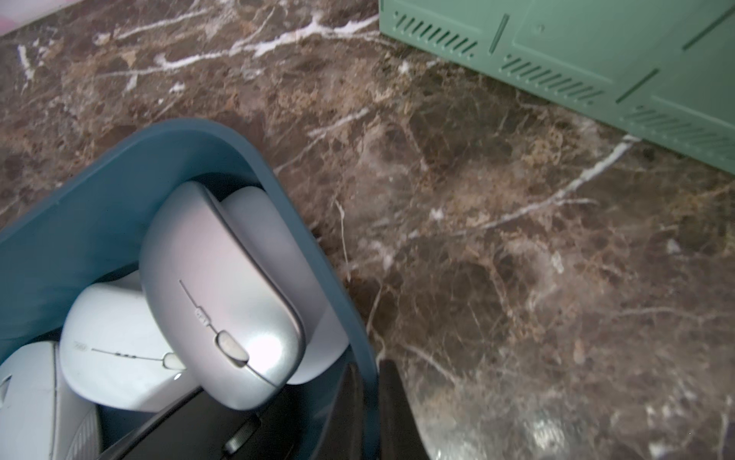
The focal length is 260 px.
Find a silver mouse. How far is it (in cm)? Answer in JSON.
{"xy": [231, 326], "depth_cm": 11.2}
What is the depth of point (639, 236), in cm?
15.7
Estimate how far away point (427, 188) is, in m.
0.173
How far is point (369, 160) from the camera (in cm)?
18.0
